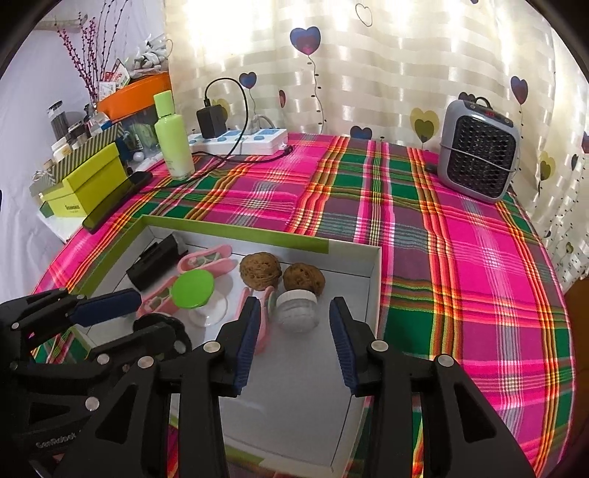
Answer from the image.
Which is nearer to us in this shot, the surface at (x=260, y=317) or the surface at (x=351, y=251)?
the surface at (x=260, y=317)
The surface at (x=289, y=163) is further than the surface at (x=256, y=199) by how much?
6.8 centimetres
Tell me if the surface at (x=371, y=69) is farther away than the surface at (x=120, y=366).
yes
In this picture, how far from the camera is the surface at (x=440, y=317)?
13.9 centimetres
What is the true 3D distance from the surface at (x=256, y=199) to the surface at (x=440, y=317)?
22.7 centimetres
